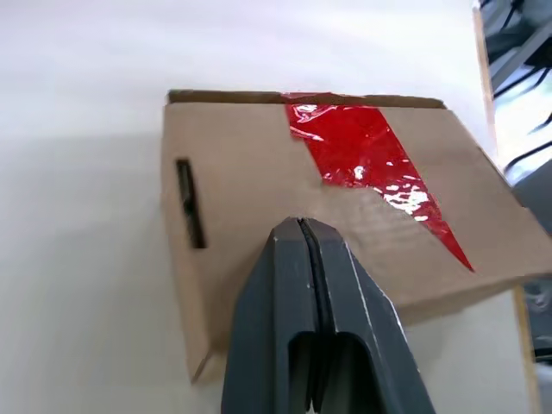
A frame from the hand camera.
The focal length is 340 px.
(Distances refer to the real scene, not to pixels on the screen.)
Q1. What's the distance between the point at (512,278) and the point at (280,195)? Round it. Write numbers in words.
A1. eight centimetres

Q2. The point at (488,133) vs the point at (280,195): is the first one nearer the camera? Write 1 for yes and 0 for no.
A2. 0

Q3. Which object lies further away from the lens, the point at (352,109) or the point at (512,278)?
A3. the point at (352,109)

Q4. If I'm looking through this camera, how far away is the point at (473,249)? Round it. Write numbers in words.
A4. eleven centimetres

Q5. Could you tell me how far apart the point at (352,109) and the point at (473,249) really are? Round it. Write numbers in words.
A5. seven centimetres

